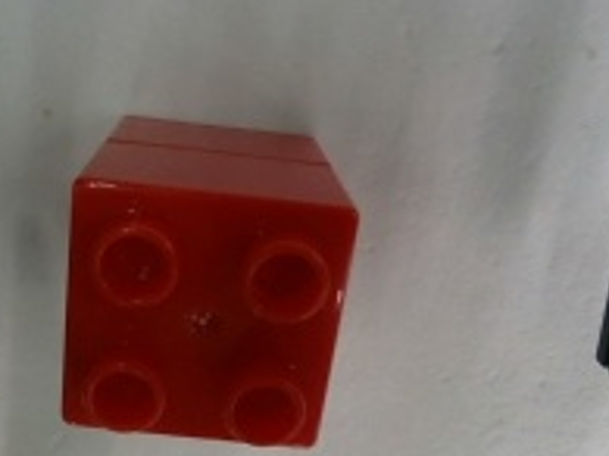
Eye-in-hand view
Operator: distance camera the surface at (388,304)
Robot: The distance from the camera to the surface at (388,304) is 129 mm.
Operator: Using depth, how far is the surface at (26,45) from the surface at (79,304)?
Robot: Between the surface at (26,45) and the surface at (79,304), the distance is 53 mm.
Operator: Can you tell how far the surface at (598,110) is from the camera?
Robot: In this image, the depth of the surface at (598,110) is roughly 122 mm.
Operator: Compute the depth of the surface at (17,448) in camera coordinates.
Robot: From the lens, the surface at (17,448) is about 127 mm away.
